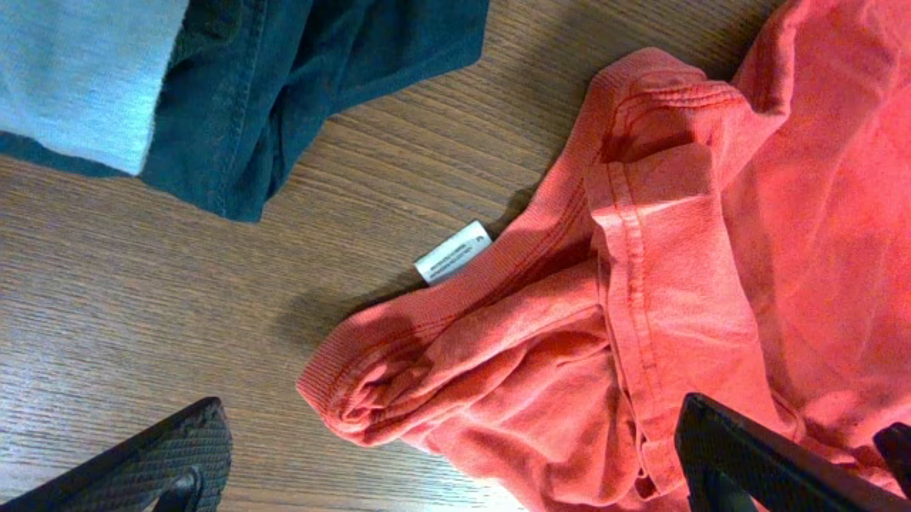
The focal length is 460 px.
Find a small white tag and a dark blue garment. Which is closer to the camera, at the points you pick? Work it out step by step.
Small white tag: pixel (453, 253), depth ≈ 19.9 cm
Dark blue garment: pixel (308, 57), depth ≈ 14.4 cm
Compare the depths: 14.4 < 19.9
Closer: dark blue garment
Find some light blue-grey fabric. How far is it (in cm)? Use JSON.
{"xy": [87, 49], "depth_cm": 9.8}
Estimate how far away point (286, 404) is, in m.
0.204
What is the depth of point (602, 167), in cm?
16.2
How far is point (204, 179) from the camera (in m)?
0.143
